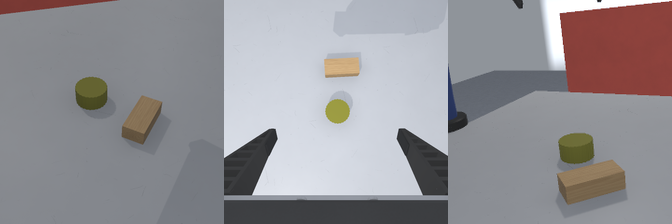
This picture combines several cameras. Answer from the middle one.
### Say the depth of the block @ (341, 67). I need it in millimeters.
349 millimeters.

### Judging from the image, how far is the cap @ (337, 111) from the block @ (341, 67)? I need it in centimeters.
9.5 centimeters.

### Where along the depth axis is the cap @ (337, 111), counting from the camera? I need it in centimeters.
34.1 centimeters.

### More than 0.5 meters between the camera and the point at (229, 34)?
No.

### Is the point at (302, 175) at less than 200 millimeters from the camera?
No.

